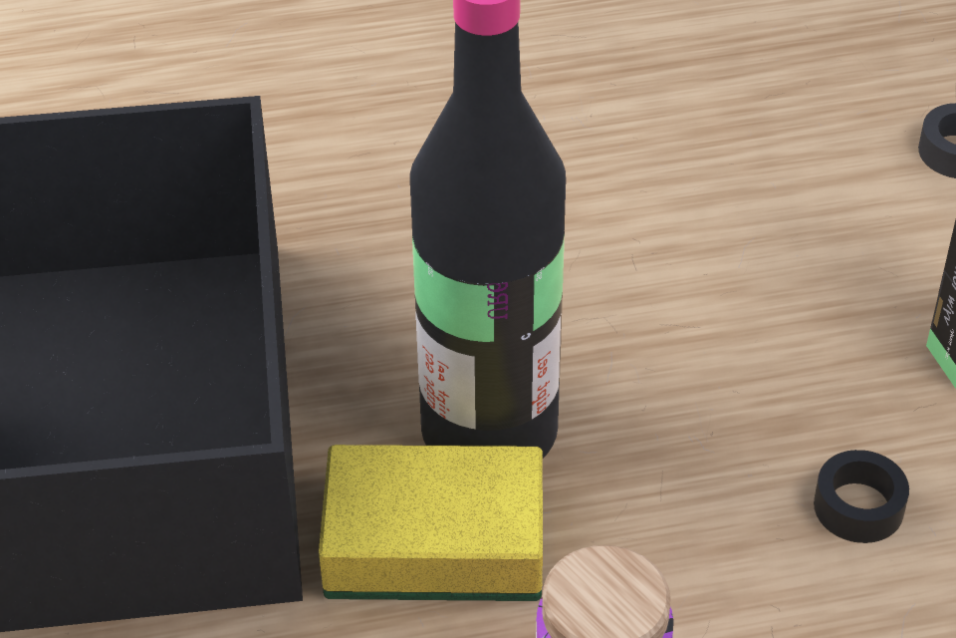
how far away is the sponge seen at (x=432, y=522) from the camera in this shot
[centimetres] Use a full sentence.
The camera is separated from the sponge seen at (x=432, y=522) by 99.4 centimetres.
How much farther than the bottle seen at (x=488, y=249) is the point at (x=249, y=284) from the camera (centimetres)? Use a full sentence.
The depth of the point at (x=249, y=284) exceeds that of the bottle seen at (x=488, y=249) by 22.4 centimetres.
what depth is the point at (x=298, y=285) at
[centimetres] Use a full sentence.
The camera sees the point at (x=298, y=285) at a depth of 116.5 centimetres.
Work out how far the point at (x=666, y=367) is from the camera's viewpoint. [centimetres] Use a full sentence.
The point at (x=666, y=367) has a depth from the camera of 111.7 centimetres.
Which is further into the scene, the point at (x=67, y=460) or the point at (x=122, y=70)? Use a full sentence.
Of the point at (x=67, y=460) and the point at (x=122, y=70), the more distant from the viewpoint is the point at (x=122, y=70).
